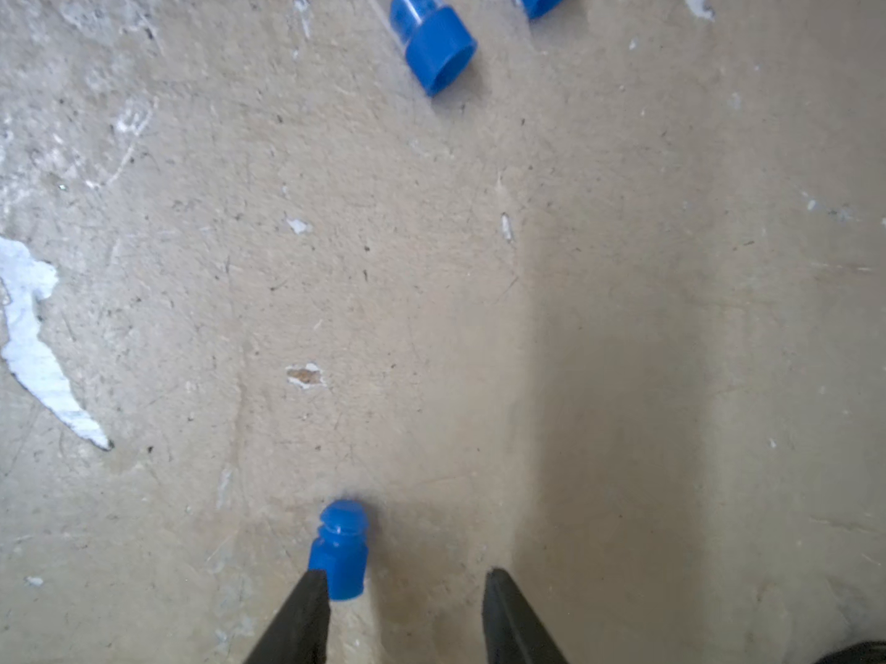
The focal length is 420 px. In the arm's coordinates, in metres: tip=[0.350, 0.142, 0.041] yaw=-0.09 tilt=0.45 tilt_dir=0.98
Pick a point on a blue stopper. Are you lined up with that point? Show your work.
Blue stopper: at (338, 556)
Where the gripper would land: (383, 533)
Gap right in the image ~ -0.014 m
Gap up in the image ~ 0.002 m
Image right, in the arm's axes = (cos(yaw), sin(yaw)) = (cos(-0.09), sin(-0.09)) = (0.996, -0.090)
Image up, in the arm's axes = (-sin(yaw), cos(yaw)) = (0.090, 0.996)
Move = gap right * image right + gap up * image up = -0.014 * (0.996, -0.090) + 0.002 * (0.090, 0.996) = (-0.014, 0.003) m
Target = tip + move = (0.350, 0.142) + (-0.014, 0.003) = (0.336, 0.145) m
Length of the move = sqrt((-0.014)**2 + 0.003**2) = 0.014 m
Lined up (within 0.02 m)? 0.014 < 0.02, so yes
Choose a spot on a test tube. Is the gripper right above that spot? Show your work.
Test tube: at (436, 42)
Where the gripper would land: (383, 533)
Gap right in the image ~ 0.009 m
Gap up in the image ~ 0.122 m
Image right, in the arm's axes = (cos(yaw), sin(yaw)) = (cos(-0.09), sin(-0.09)) = (0.996, -0.090)
Image up, in the arm's axes = (-sin(yaw), cos(yaw)) = (0.090, 0.996)
Move = gap right * image right + gap up * image up = 0.009 * (0.996, -0.090) + 0.122 * (0.090, 0.996) = (0.020, 0.121) m
Target = tip + move = (0.350, 0.142) + (0.020, 0.121) = (0.370, 0.263) m
Length of the move = sqrt(0.020**2 + 0.121**2) = 0.123 m
Lined up (within 0.02 m)? 0.123 >= 0.02, so no
